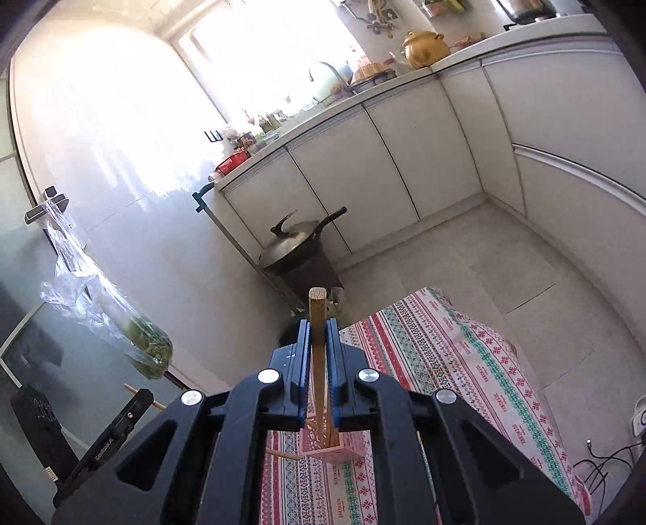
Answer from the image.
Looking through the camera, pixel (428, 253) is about 1.101 m away.
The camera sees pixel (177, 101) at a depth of 1.035 m.
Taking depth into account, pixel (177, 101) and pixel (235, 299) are 1.204 m apart.
